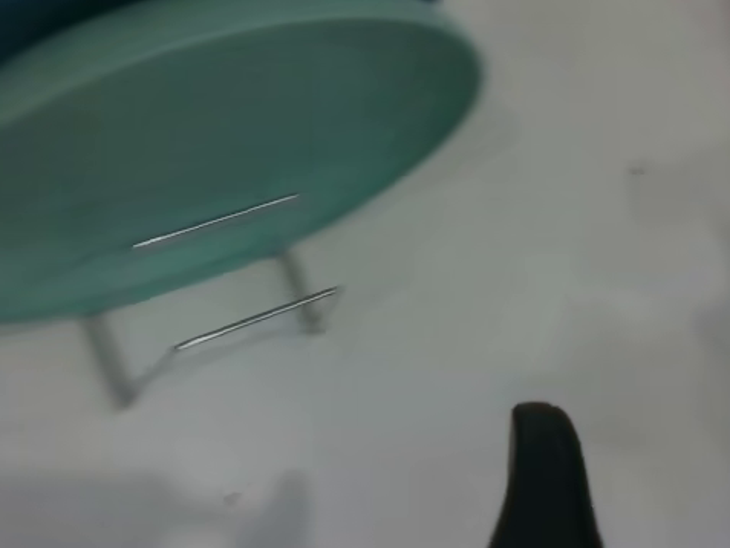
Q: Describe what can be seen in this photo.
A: A smooth green, rounded dish rests in a thin metal wire rack at the left, with something dark blue partly visible at the top left corner. The pale surface around it has soft shadows and a few small marks. A dark gripper finger pokes in from the bottom edge, and the picture is rather blurry.
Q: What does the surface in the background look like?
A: Pale, whitish-grey, with a few small marks
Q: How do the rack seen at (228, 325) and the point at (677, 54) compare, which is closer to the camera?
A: the rack seen at (228, 325)
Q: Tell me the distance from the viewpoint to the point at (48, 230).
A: 12.5 inches
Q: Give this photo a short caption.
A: Green dish in a wire rack
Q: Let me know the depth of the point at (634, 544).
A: 17.0 inches
